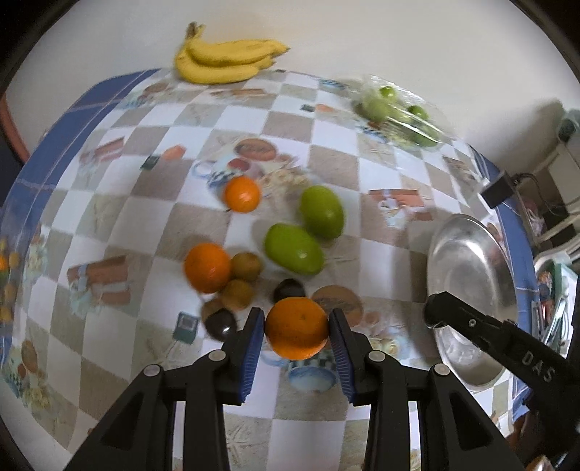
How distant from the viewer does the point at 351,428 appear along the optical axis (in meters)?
0.157

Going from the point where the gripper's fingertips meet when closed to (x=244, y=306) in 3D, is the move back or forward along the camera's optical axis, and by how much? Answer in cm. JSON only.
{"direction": "forward", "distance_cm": 4.1}

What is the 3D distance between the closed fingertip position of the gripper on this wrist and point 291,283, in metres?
0.053

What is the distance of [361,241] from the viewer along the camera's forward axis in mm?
230

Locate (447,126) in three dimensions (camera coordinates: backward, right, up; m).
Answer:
(-0.305, 0.302, 0.252)

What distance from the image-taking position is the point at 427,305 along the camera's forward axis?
14.4 cm

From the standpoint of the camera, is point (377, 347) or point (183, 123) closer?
point (377, 347)

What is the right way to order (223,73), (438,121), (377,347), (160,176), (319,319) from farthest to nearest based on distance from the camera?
(438,121), (223,73), (160,176), (377,347), (319,319)

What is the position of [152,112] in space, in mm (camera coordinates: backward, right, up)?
(-251, -230, 231)

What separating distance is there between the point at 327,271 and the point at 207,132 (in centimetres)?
23.4

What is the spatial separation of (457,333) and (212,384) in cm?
28.2

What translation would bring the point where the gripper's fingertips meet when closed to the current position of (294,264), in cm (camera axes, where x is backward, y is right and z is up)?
(-5.2, 0.1, 2.7)

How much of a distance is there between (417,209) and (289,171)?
178 mm

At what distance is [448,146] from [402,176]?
251 millimetres

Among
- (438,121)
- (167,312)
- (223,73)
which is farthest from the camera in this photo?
(438,121)

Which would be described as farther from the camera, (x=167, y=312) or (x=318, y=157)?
(x=318, y=157)

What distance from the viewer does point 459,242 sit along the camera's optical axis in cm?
26.2

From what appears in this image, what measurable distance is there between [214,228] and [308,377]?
0.162 metres

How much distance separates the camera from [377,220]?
0.244 meters

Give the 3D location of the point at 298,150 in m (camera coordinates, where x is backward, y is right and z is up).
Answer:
(-0.260, 0.006, 0.133)

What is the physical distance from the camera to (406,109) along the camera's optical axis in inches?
13.83

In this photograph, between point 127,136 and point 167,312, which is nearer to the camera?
point 167,312

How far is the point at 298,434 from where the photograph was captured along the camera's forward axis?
0.490ft

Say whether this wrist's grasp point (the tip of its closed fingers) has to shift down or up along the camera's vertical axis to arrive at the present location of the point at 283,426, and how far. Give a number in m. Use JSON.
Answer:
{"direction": "down", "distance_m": 0.113}

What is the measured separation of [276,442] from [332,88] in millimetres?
549

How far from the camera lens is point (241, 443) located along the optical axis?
0.137 m

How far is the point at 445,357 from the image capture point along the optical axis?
165 mm
